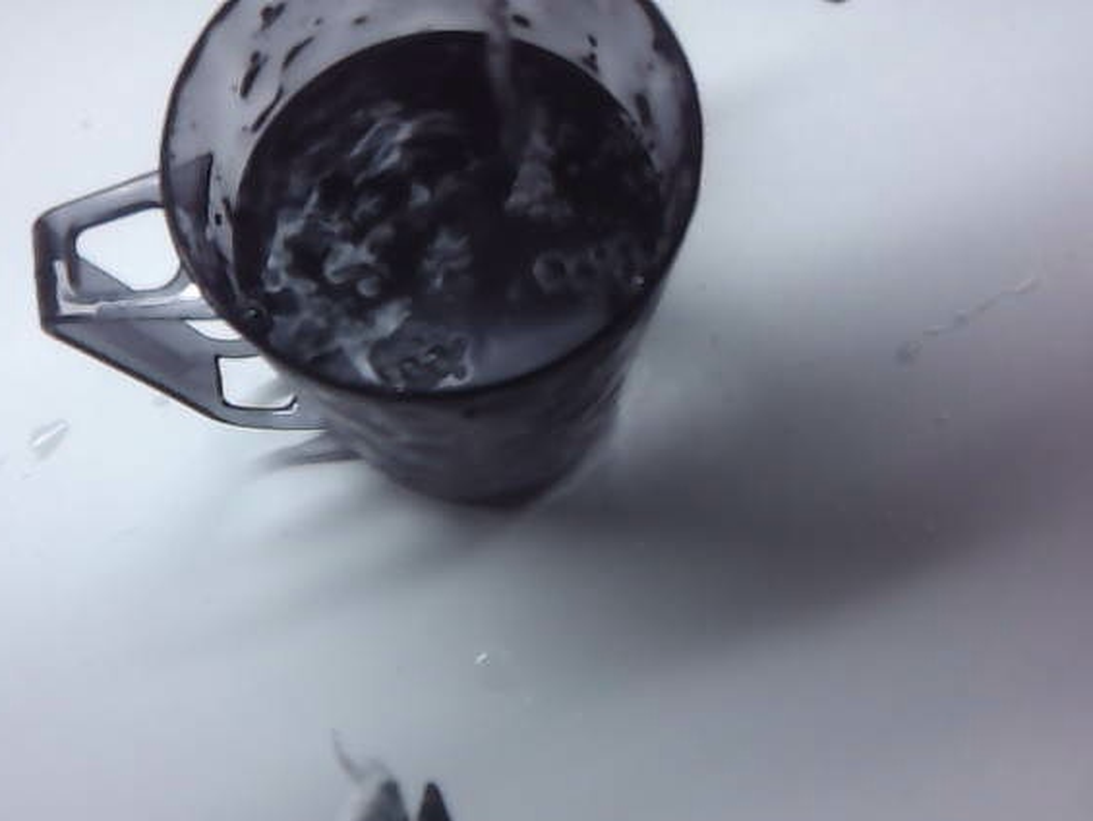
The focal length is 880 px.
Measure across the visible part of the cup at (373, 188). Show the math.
Physical size ≈ 7.4 cm
Edge pixels: (169, 116), (661, 291)
Apparent size = √((661 − 169)² + (291 − 116)²) = 522 px
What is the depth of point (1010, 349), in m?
0.211
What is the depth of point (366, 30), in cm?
14.5
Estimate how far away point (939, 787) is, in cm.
19.3
